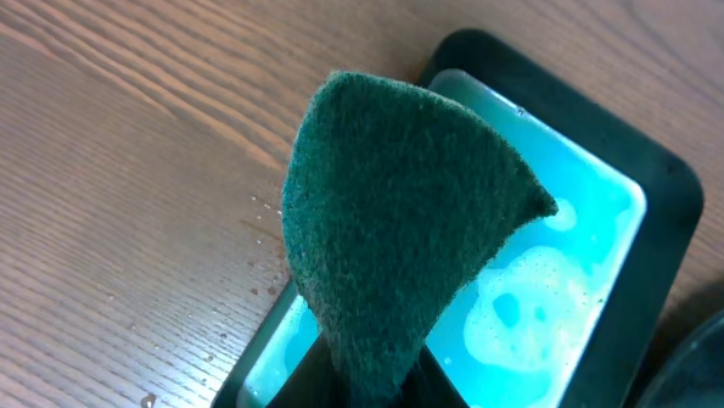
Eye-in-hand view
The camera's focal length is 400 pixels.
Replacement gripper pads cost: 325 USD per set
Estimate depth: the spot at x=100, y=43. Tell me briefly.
The depth of the spot at x=100, y=43 is 24.6cm.
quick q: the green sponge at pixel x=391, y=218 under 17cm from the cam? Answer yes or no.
yes
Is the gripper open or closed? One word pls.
Closed
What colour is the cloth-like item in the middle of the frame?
It's dark green.
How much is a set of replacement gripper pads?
325 USD per set
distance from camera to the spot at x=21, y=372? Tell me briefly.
The spot at x=21, y=372 sits 21.3cm from the camera.
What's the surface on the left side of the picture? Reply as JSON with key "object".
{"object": "wooden tabletop"}
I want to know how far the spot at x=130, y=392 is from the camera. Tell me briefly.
From the viewpoint of this photo, the spot at x=130, y=392 is 21.7cm away.
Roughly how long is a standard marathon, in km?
About 42.2 km
